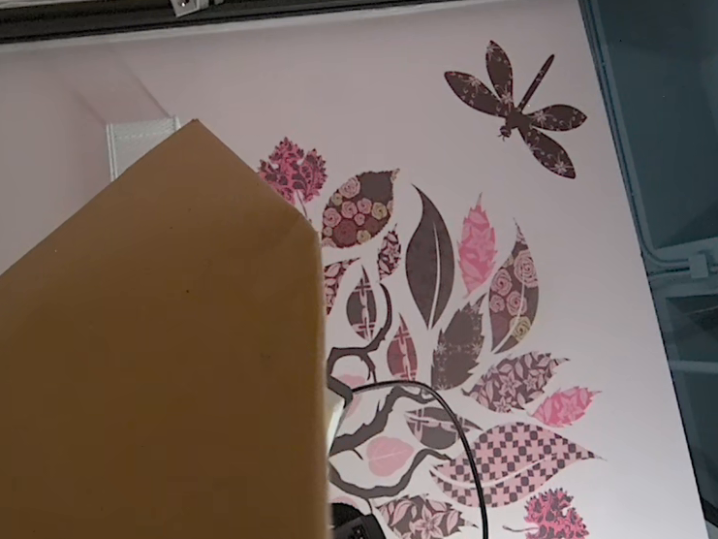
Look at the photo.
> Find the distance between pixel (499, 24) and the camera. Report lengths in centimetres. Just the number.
88.8
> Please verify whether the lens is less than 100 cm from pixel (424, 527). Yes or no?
Yes
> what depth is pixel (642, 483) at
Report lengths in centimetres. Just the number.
84.8
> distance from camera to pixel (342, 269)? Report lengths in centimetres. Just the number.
79.2
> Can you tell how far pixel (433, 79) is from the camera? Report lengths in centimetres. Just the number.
85.3
